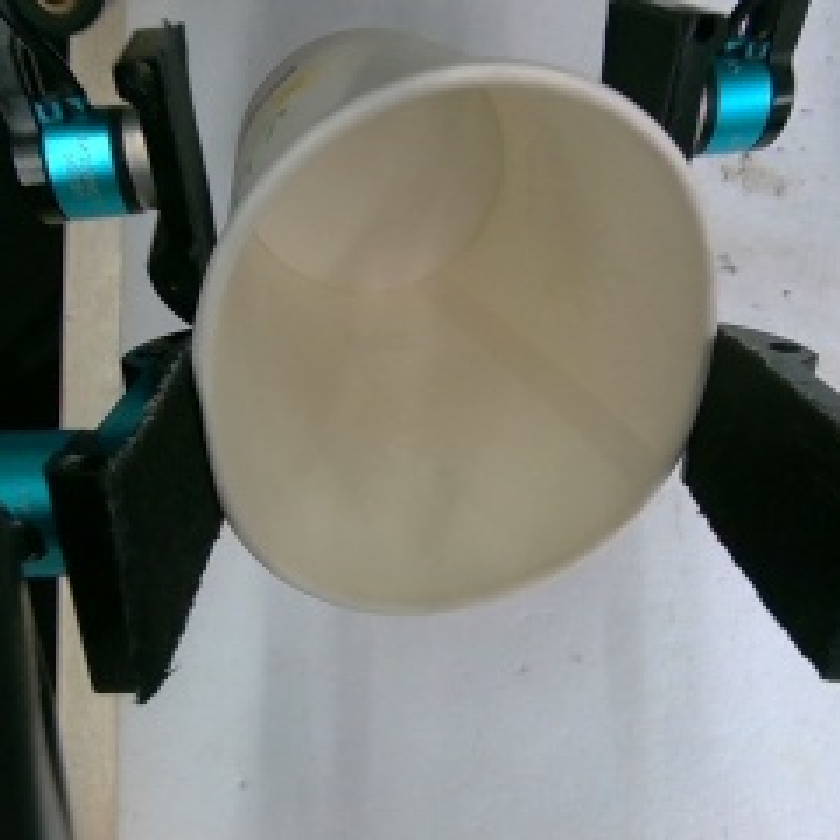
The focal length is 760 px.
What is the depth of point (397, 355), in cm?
13.6
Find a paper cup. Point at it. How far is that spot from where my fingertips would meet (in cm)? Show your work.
Where the fingertips would meet: pixel (458, 463), depth ≈ 11.2 cm
Paper cup: pixel (453, 337), depth ≈ 13.9 cm
Ahead = object depth - fingertip depth = 13.9 - 11.2 = 2.7 cm
Right of the fingertips ≈ 0.1 cm
Down from the fingertips ≈ -2.1 cm
Straight-line distance = sqrt(ahead^2 + right^2 + down^2) = sqrt(2.7^2 + 0.1^2 + (-2.1)^2) = 3.4 cm
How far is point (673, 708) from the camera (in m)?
0.193
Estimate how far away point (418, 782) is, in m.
0.182
